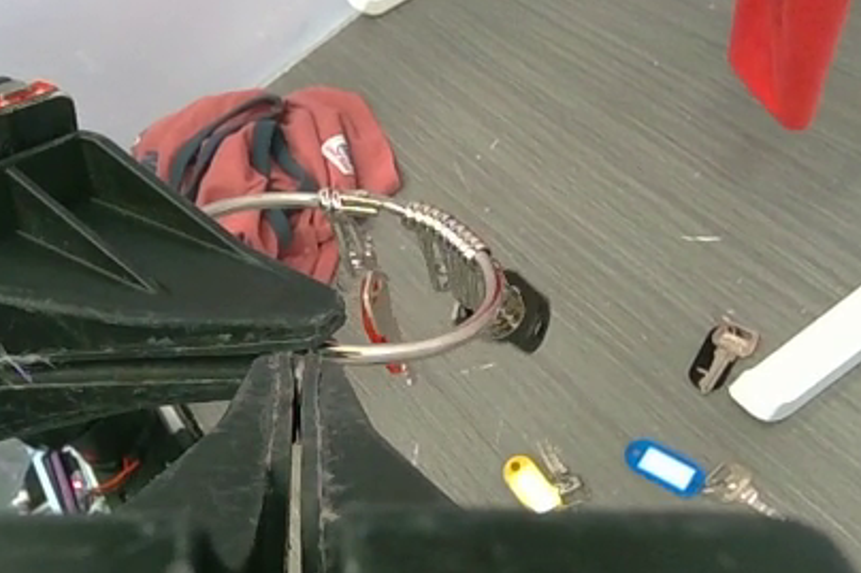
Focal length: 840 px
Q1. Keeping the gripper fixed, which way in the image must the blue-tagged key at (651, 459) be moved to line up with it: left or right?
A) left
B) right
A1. A

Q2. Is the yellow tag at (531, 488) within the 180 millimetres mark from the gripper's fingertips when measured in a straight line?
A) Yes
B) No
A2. B

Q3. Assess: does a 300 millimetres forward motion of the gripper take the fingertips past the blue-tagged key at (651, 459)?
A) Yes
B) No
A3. A

